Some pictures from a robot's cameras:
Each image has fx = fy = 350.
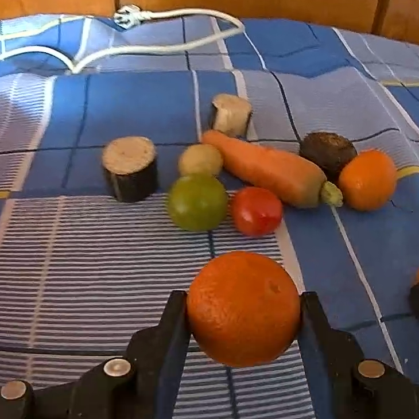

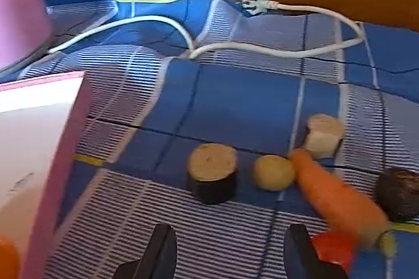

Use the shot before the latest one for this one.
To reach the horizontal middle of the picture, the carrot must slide left.
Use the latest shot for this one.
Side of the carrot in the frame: right.
